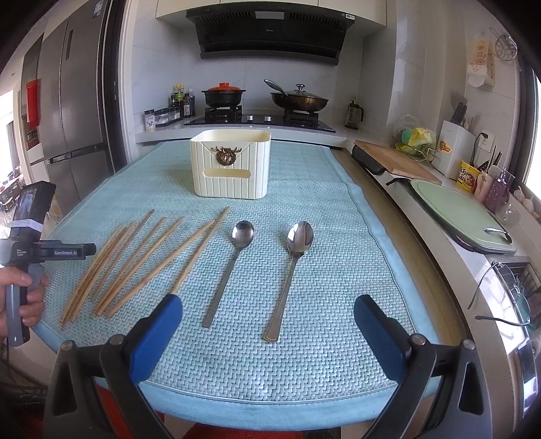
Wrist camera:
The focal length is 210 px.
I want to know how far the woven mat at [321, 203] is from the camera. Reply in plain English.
The z-distance from the camera to the woven mat at [321, 203] is 44.7cm.
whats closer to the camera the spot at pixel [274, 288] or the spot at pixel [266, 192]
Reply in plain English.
Out of the spot at pixel [274, 288] and the spot at pixel [266, 192], closest to the camera is the spot at pixel [274, 288].
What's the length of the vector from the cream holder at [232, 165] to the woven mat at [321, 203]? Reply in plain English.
As the crow flies, the cream holder at [232, 165] to the woven mat at [321, 203] is 20.9cm.
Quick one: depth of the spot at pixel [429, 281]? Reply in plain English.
Measured from the camera, the spot at pixel [429, 281] is 27.1cm away.
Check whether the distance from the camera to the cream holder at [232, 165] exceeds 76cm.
no
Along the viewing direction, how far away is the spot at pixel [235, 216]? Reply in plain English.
The range from the camera to the spot at pixel [235, 216] is 38.1cm.
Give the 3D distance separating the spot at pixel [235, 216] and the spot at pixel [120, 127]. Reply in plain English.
The distance from the spot at pixel [235, 216] to the spot at pixel [120, 127] is 87.9cm.
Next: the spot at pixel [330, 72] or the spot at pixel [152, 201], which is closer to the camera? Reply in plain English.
Between the spot at pixel [330, 72] and the spot at pixel [152, 201], the one closer to the camera is the spot at pixel [152, 201].
